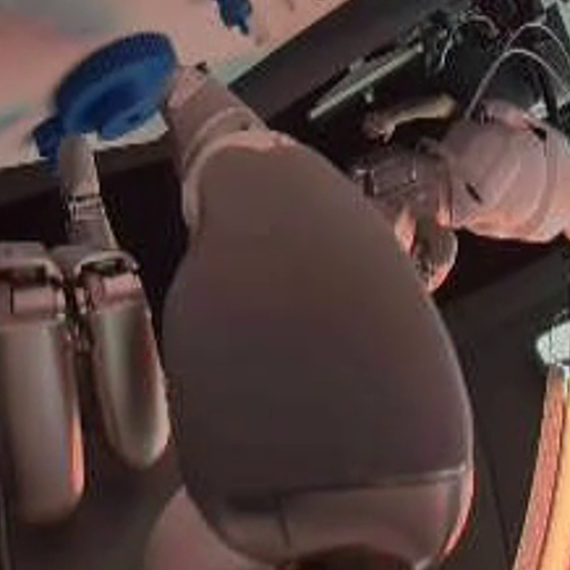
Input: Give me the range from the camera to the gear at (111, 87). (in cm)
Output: 12.3
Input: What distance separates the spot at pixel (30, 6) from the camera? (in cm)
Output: 6.6
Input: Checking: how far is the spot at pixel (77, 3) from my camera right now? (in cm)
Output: 7.9
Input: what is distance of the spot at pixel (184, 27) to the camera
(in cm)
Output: 13.9
